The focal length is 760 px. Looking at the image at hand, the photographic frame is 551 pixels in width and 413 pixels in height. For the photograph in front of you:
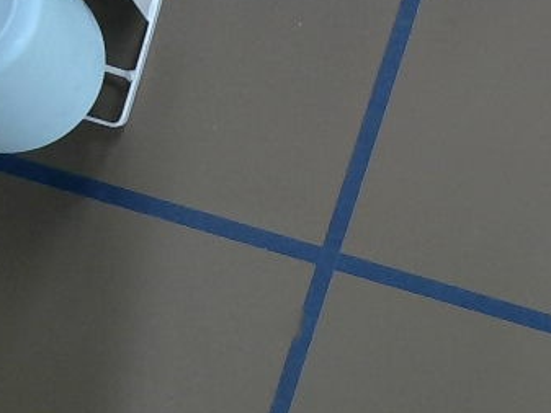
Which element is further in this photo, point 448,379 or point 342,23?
point 448,379

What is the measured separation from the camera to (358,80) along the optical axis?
39.2 cm

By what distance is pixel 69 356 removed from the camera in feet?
1.310

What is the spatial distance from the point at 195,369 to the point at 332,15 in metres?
0.199

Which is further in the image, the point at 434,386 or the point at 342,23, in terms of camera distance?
the point at 434,386

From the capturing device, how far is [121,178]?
1.280 ft

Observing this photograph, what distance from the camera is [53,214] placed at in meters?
0.390

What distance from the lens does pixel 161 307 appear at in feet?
1.310

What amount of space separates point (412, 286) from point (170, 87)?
0.165 m

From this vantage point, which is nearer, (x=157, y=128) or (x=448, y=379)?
(x=157, y=128)

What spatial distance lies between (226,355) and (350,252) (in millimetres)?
85

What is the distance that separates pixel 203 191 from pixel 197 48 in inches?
2.92

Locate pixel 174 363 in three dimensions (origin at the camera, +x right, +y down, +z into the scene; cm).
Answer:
(-5.3, 8.2, 40.3)

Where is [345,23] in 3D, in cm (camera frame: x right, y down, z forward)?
(3.7, -9.5, 38.8)

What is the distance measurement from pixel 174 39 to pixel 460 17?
0.493ft

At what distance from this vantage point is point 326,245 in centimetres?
40.1

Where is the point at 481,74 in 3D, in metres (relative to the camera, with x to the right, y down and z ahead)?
(0.109, -0.070, 0.396)

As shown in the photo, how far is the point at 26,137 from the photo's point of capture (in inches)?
11.36

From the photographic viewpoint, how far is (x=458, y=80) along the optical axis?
1.296 ft

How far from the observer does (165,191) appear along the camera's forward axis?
15.45 inches
